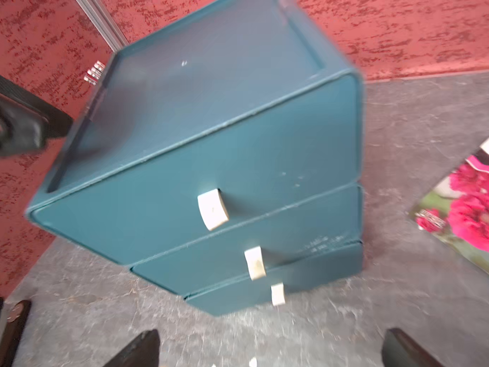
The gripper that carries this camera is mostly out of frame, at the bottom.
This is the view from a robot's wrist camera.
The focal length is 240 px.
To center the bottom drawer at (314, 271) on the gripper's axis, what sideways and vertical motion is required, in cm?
right 5; down 7
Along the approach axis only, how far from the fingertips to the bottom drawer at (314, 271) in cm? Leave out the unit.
13
